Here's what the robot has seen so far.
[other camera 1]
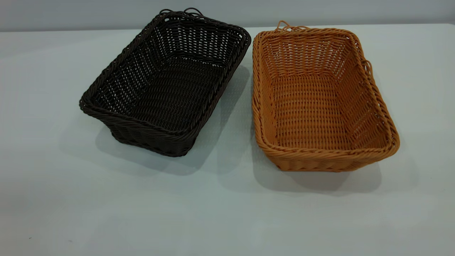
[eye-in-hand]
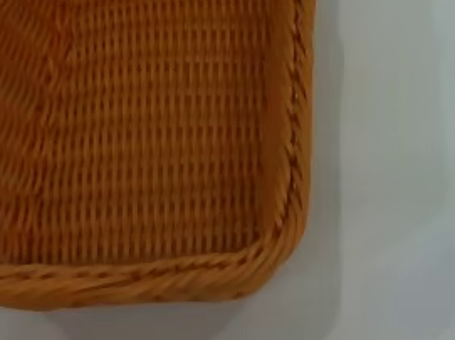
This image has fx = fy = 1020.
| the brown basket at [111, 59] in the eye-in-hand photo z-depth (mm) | 617 |
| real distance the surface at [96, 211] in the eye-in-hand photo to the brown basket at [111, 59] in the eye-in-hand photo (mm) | 105 |
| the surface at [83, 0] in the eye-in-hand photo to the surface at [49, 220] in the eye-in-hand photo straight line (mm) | 157 |
